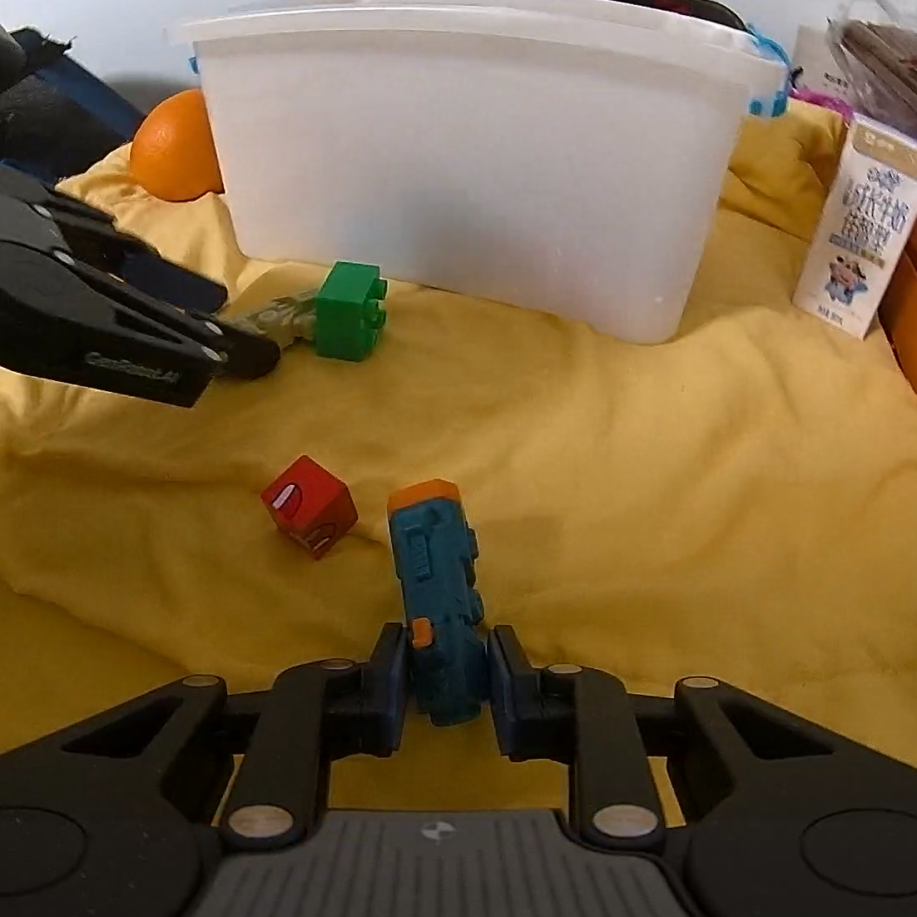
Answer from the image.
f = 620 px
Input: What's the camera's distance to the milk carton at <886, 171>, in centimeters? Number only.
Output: 21.9
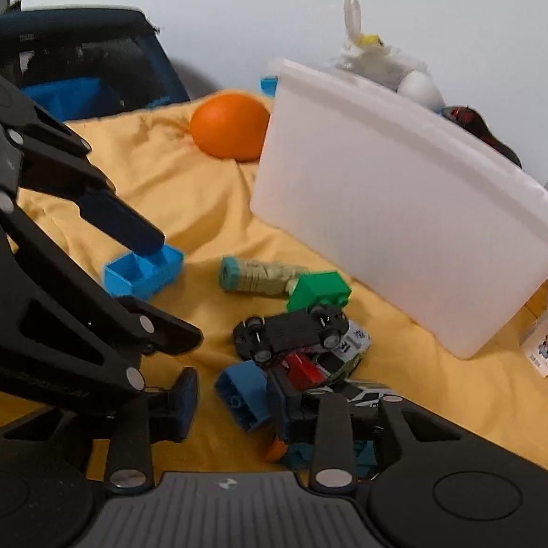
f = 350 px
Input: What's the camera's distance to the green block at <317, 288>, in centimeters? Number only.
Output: 20.7
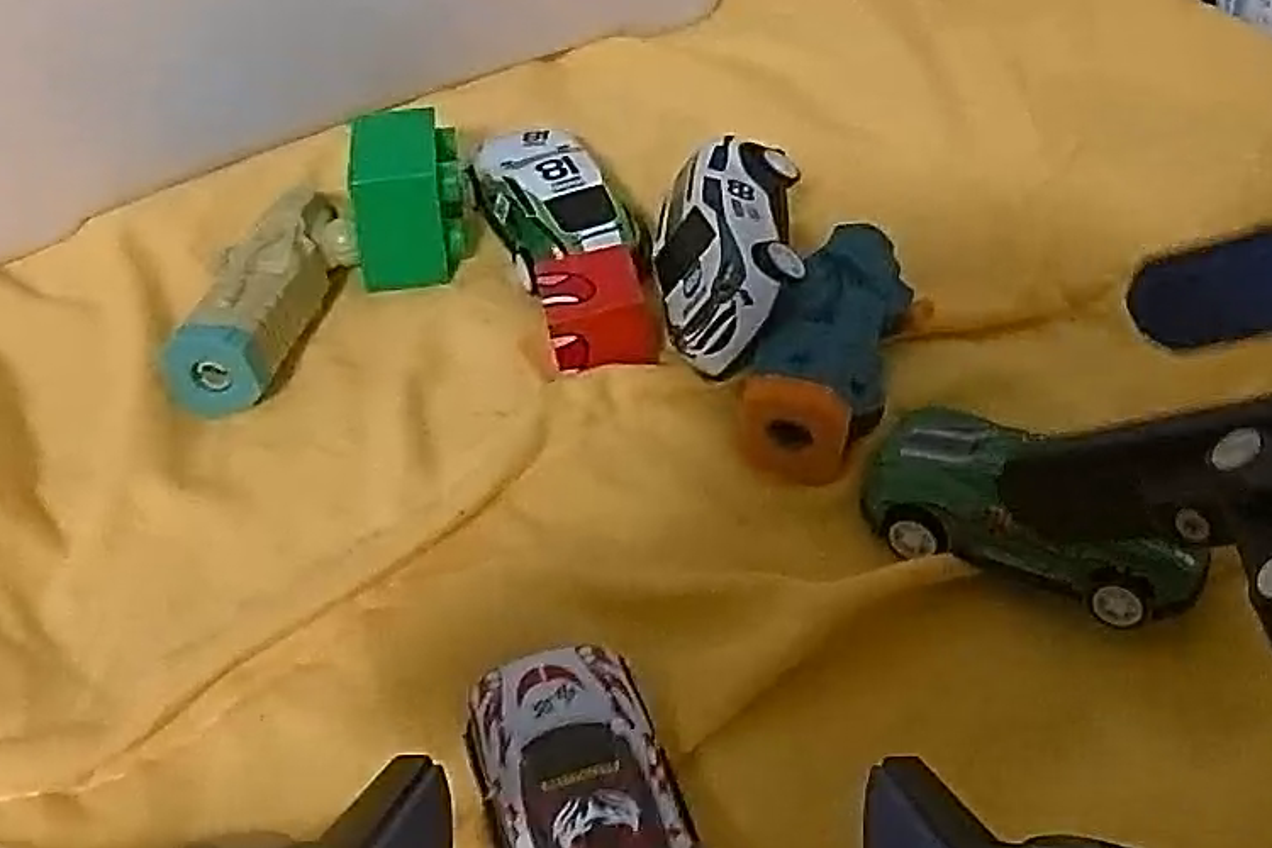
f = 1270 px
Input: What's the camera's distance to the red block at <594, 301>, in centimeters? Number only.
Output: 24.6
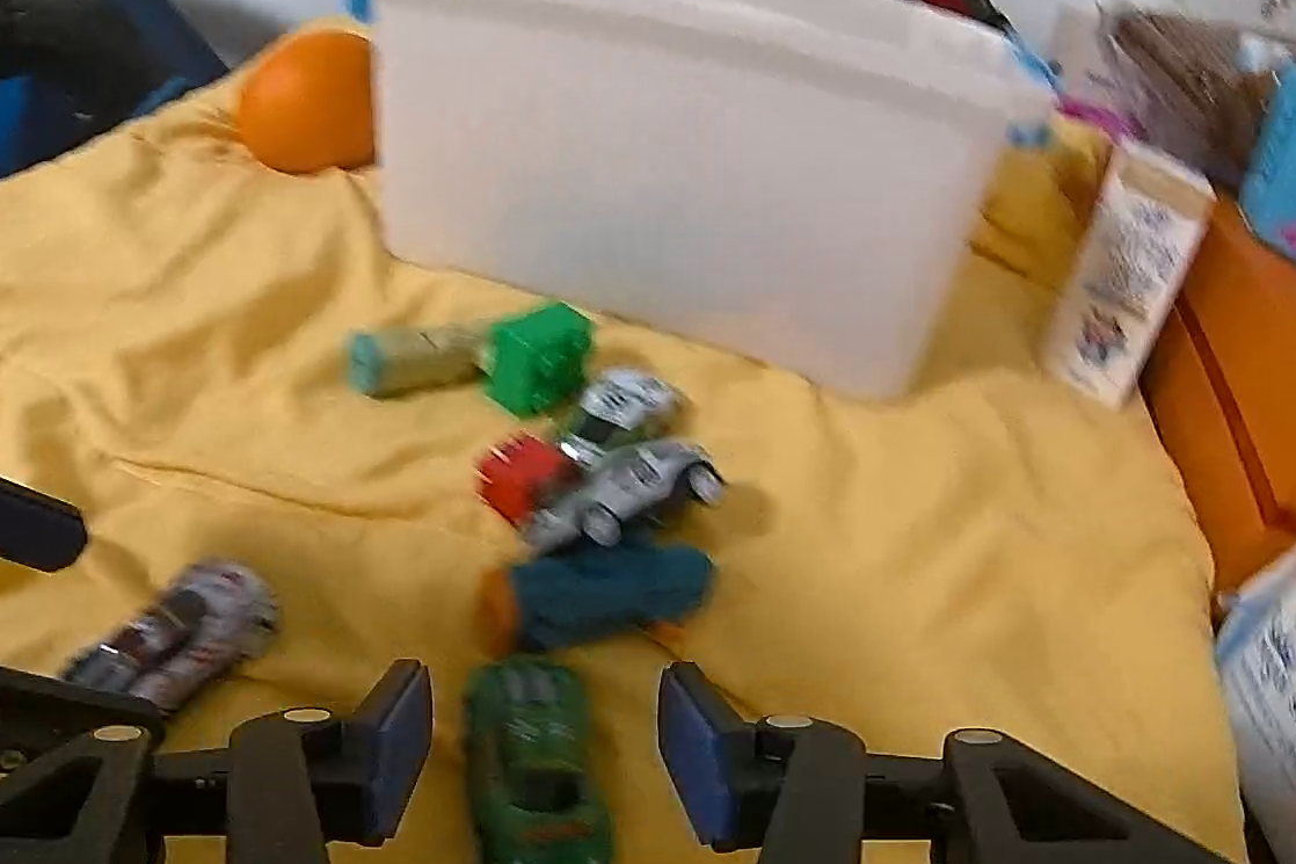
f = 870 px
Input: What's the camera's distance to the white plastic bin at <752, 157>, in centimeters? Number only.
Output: 27.7
